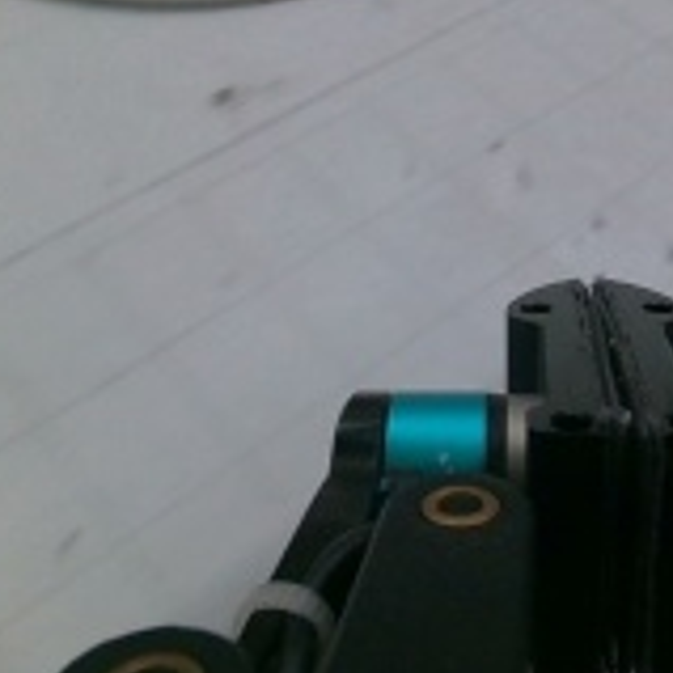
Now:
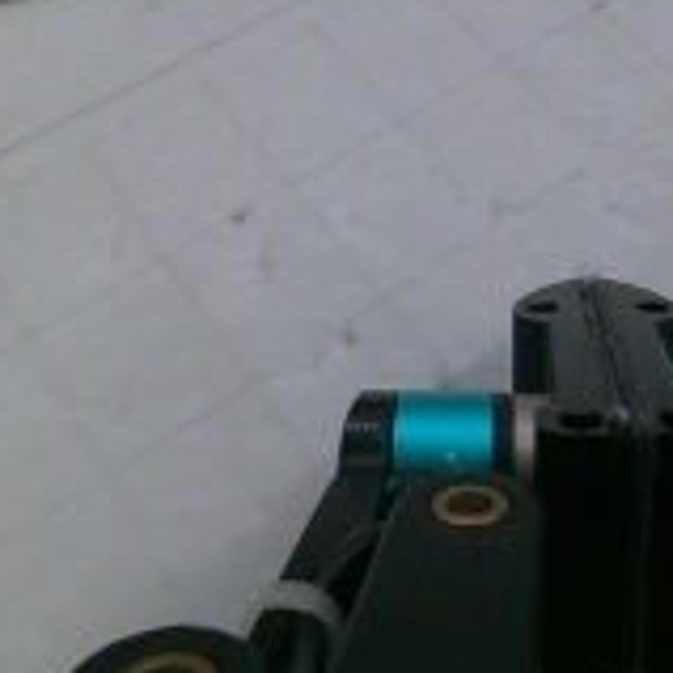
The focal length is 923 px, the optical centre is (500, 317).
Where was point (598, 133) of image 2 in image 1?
out of view
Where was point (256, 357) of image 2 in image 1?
[534, 236]
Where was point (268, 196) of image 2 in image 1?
[513, 133]
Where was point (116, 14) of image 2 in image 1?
[361, 12]
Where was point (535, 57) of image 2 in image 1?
out of view
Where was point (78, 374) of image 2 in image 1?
[405, 250]
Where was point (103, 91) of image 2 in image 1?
[367, 64]
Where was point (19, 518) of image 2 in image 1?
[389, 342]
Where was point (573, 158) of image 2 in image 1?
out of view
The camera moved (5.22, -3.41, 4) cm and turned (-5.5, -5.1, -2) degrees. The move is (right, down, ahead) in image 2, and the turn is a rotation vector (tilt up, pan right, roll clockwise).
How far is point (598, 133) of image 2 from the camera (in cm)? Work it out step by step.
In image 1: out of view, so can't triangulate
Depth ≈ 13.6 cm
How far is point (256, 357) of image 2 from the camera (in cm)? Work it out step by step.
In image 1: (534, 236)
Lens distortion: small
Without the rotation = (534, 236) rotated by (5.5, 5.1, 2) degrees = (622, 147)
Parallax in x = 622 - 256 = 366 px
Pixels from centre = 622 - 500 = 122 px
Depth = (focal length * move right - pixels from centre * move ahead) / parallax = (923 * 5.22 - 122 * 4) / 366 = (4818.06 - 488) / 366 = 4330.06 / 366 = 11.8 cm
